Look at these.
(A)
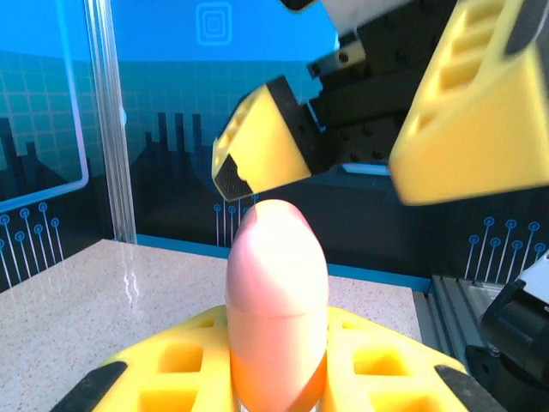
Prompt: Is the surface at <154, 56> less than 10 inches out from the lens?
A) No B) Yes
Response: A)

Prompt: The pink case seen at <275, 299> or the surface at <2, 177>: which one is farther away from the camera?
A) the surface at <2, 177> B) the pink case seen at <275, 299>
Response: A)

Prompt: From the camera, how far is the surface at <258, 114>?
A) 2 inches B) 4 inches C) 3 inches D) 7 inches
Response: D)

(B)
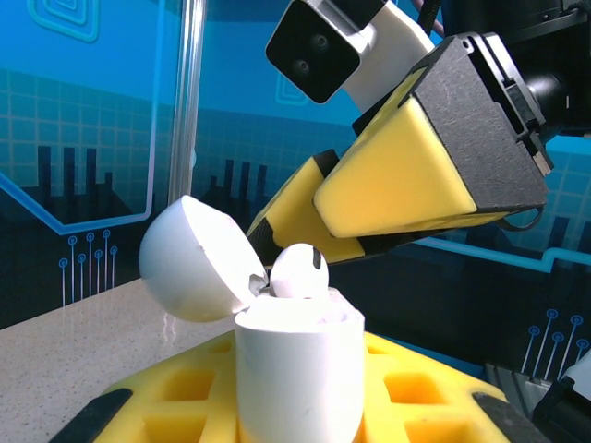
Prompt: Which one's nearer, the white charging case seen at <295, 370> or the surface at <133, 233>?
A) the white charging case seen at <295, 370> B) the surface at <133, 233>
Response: A)

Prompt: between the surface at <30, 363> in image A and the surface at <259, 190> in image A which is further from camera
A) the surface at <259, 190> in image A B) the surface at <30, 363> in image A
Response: B)

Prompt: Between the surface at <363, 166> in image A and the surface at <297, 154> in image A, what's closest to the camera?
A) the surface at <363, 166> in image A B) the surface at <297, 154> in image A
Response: B)

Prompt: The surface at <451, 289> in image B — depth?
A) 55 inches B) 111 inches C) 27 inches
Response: C)

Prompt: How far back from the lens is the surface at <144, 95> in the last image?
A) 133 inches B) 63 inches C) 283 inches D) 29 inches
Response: D)

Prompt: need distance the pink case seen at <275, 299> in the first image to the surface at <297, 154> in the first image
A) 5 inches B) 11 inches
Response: A)

